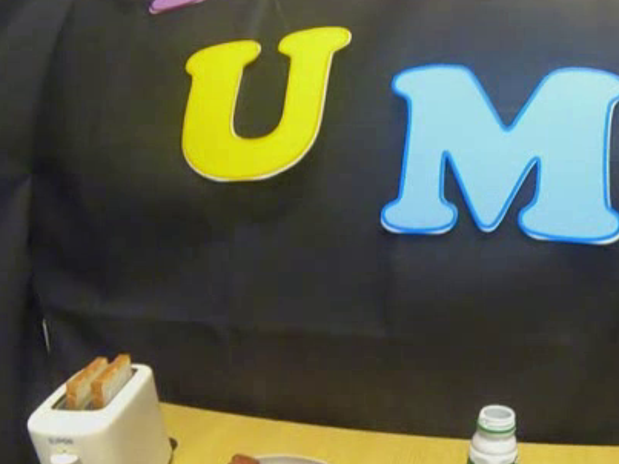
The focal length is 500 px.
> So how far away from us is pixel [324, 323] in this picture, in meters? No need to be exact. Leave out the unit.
0.75
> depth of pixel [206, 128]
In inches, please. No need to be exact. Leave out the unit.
31
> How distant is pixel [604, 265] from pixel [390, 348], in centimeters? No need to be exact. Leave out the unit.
34
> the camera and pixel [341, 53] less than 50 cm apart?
no
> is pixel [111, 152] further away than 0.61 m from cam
yes
